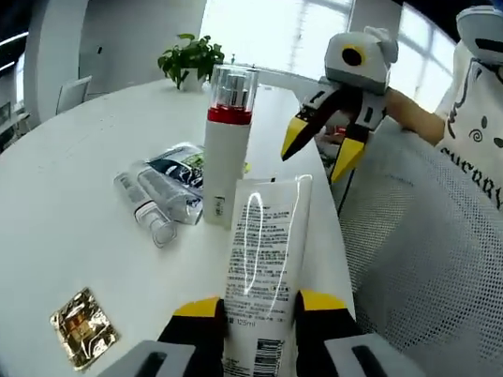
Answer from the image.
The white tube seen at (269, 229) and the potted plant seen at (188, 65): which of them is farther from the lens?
The potted plant

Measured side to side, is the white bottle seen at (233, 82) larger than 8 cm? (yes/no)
No

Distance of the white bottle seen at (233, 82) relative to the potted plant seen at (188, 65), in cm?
Approx. 90.9 cm

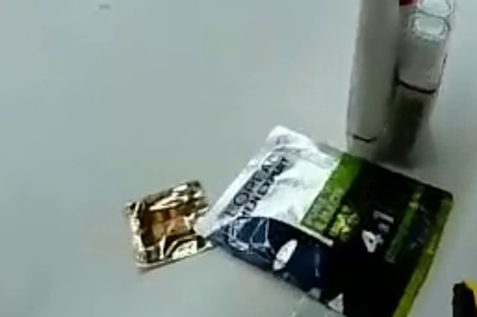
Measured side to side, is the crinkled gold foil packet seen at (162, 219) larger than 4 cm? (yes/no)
Yes

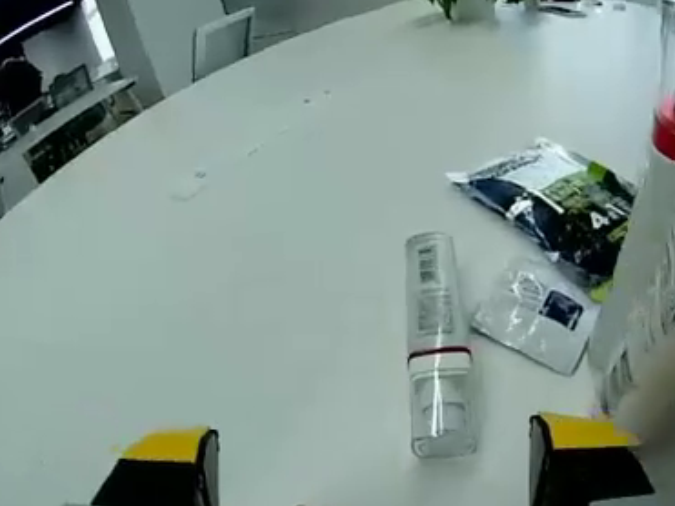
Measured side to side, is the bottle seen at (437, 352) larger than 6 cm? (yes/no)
No

